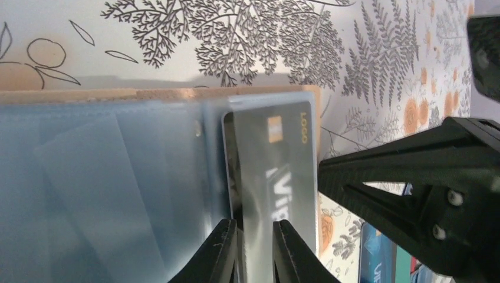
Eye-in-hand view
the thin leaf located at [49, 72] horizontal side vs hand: left
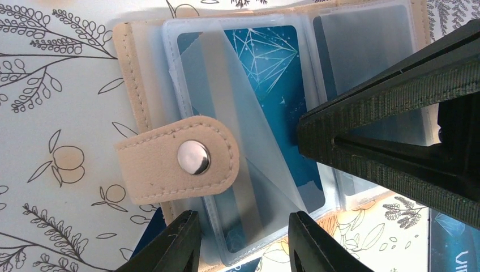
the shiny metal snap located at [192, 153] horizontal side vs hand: left
